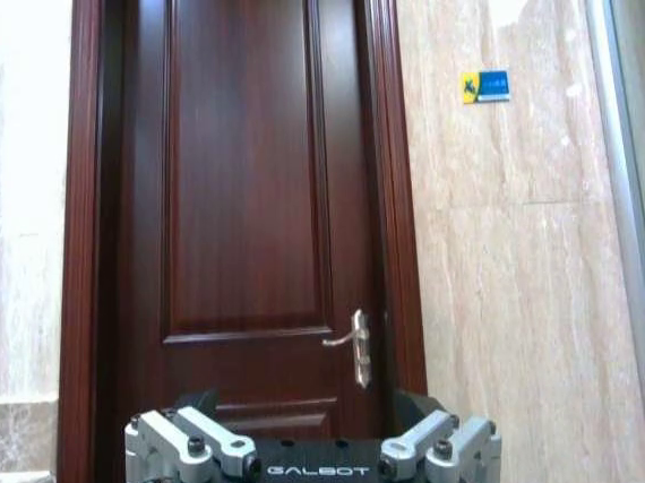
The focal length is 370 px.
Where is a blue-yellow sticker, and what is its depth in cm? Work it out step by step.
Position in the image: (480, 85)
Endpoints: (460, 89), (507, 84)
Apparent size = √((507 - 460)² + (89 - 84)²) = 47 px
Physical size ≈ 12.0 cm
Distance = focal length × physical size / apparent size = 370 × 12.0 / 47 = 94.5 cm
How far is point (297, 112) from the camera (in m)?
1.023
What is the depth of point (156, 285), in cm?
95.8
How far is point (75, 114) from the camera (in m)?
0.887
